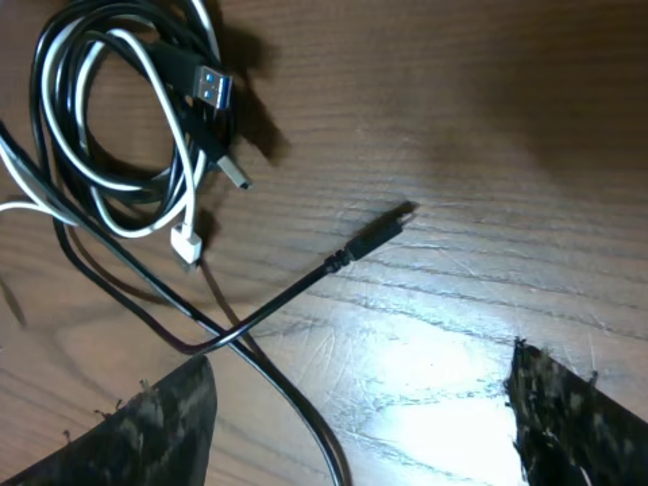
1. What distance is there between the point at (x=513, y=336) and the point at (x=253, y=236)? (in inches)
~4 in
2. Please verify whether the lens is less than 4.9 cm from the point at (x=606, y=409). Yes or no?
no
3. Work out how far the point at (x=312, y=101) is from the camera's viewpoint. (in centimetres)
~17 cm
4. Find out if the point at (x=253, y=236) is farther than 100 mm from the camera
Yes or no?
yes
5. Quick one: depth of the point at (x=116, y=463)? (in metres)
~0.06 m
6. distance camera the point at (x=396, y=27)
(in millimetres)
~152 mm
